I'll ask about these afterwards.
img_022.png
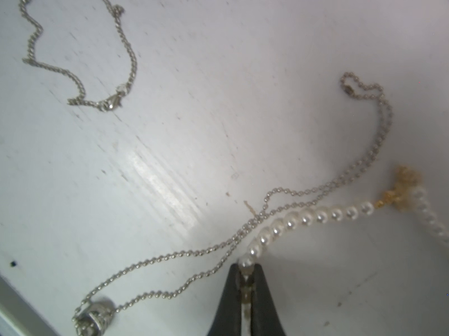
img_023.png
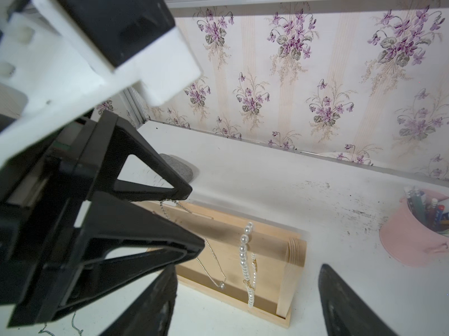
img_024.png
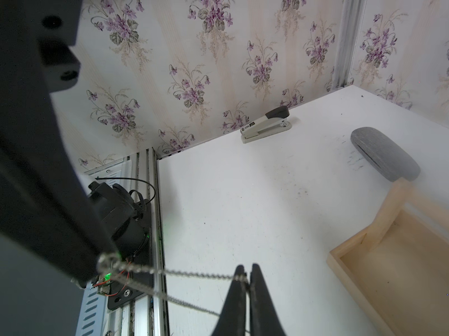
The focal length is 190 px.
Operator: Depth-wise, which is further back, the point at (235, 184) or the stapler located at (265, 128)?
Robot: The stapler located at (265, 128), by depth.
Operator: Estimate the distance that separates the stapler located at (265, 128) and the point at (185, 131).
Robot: About 27.3 centimeters, straight-line.
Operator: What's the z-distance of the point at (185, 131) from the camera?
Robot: It's roughly 64.6 centimeters from the lens.
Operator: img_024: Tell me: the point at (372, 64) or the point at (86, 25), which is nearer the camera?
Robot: The point at (86, 25) is closer.
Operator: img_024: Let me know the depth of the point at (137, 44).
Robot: The camera is 48.0 centimeters from the point at (137, 44).
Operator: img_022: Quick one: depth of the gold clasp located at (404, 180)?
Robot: Maybe 8.6 centimeters.
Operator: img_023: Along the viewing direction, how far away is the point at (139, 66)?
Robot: 7.7 centimeters from the camera.
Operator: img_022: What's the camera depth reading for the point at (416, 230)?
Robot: Roughly 8.8 centimeters from the viewpoint.
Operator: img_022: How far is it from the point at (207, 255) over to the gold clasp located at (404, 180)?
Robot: 10.7 centimeters or so.
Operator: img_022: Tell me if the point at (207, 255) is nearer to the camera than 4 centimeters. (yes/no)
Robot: no
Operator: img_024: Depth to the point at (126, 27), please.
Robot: Maybe 45.8 centimeters.
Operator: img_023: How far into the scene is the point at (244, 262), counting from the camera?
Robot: The camera is 18.3 centimeters from the point at (244, 262).
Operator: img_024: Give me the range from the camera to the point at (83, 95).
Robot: The camera is 51.1 centimeters from the point at (83, 95).
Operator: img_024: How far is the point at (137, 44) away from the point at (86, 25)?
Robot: About 9.6 centimeters, straight-line.
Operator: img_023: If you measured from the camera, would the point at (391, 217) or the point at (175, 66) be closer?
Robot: Should be the point at (175, 66).
